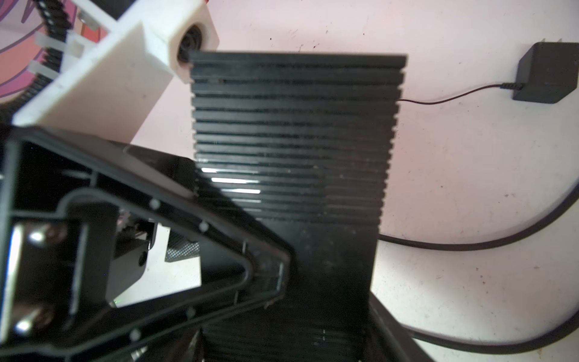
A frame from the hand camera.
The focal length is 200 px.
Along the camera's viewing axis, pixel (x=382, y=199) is 7cm out.
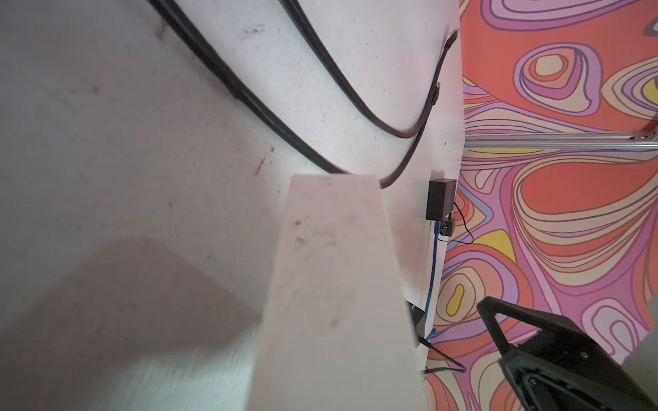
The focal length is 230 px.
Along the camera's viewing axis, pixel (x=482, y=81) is 63cm out.
